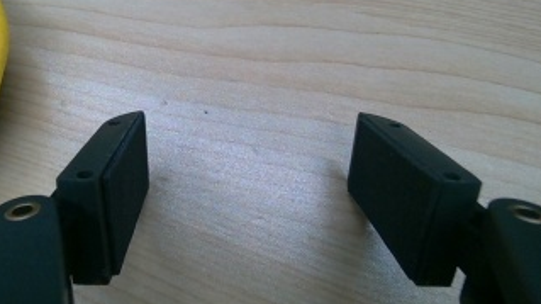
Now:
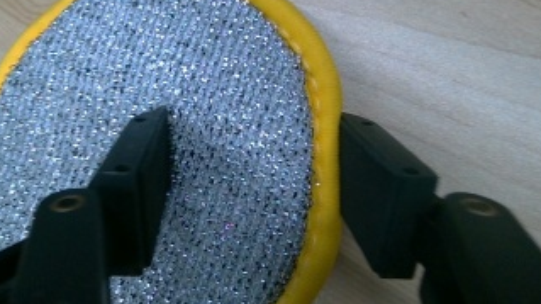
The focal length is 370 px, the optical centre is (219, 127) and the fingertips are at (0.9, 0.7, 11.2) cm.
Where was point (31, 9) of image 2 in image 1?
out of view
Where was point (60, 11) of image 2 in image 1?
out of view
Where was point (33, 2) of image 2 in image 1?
out of view
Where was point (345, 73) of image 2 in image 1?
[31, 22]
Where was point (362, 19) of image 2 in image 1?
out of view
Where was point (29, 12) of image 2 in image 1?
out of view
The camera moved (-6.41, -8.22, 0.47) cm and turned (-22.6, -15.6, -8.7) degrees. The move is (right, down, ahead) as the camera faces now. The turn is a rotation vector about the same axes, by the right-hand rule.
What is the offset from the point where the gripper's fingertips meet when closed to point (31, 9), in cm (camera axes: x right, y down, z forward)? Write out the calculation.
Same point in image 1: out of view, so can't triangulate
Depth by eye: about 14.9 cm
Right of the camera = (x - centre x) * depth / focal length = (31 - 219) * 14.9 / 370 = -7.6 cm
Down from the camera = (y - centre y) * depth / focal length = (9 - 127) * 14.9 / 370 = -4.8 cm
Offset = (right, down, depth) - fingertips = (-7.6, -4.8, 14.9) - (0.9, 0.7, 11.2) = (-8.5, -5.5, 3.7) cm
Would closing now pinch that exact spot? no
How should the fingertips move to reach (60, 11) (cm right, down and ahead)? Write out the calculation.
Same point in image 1: out of view, so can't triangulate
Depth by eye: about 11.8 cm
Right of the camera = (x - centre x) * depth / focal length = (60 - 219) * 11.8 / 370 = -5.1 cm
Down from the camera = (y - centre y) * depth / focal length = (11 - 127) * 11.8 / 370 = -3.7 cm
Offset = (right, down, depth) - fingertips = (-5.1, -3.7, 11.8) - (0.9, 0.7, 11.2) = (-6.0, -4.4, 0.6) cm
Would closing now pinch that exact spot? no
